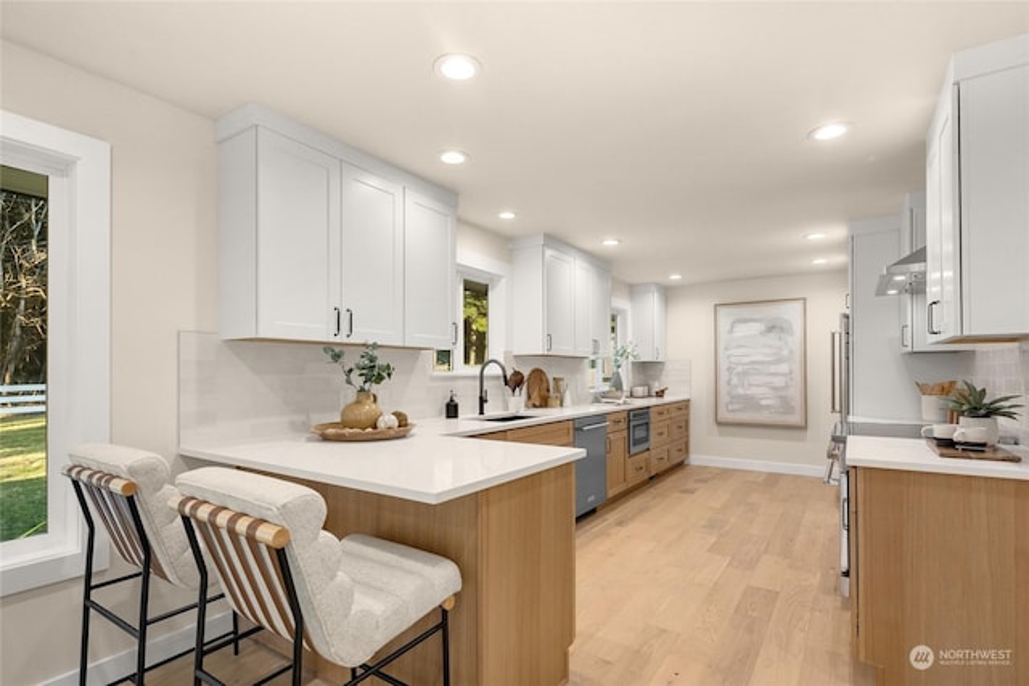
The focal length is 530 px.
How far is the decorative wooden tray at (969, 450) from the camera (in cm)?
202.1
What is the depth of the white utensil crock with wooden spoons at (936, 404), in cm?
315.2
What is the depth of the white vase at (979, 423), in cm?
209.4
